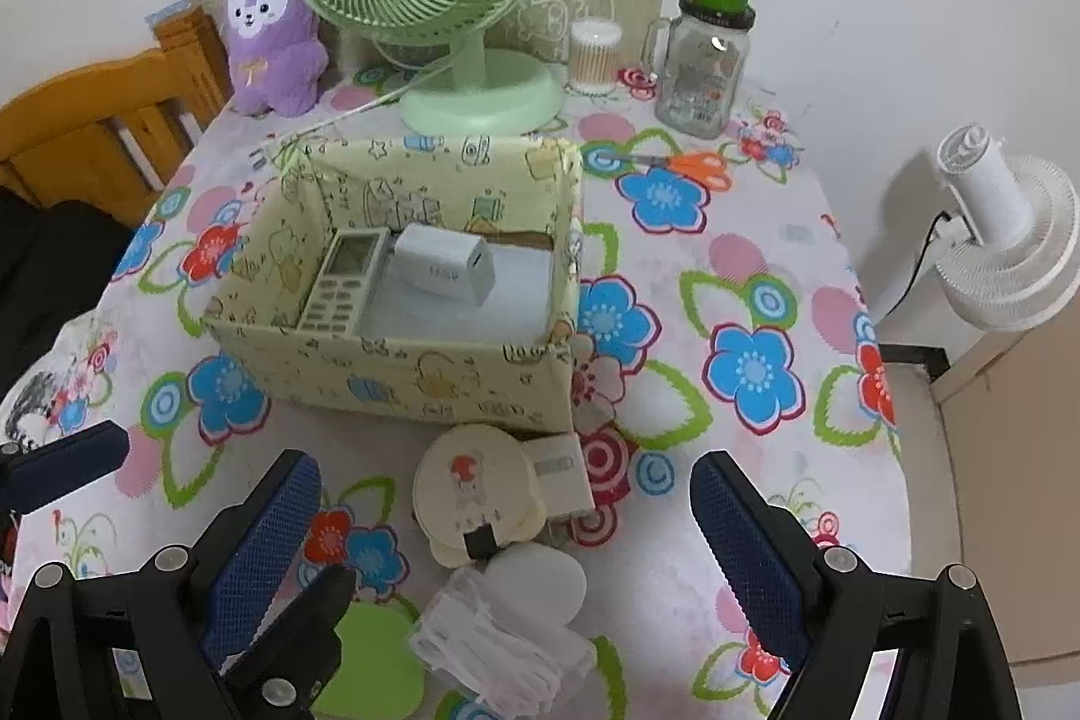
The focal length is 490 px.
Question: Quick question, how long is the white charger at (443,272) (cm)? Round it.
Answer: Approximately 7 centimetres

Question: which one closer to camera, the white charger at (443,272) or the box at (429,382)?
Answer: The box

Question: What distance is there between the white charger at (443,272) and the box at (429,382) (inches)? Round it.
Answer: Approximately 4 inches

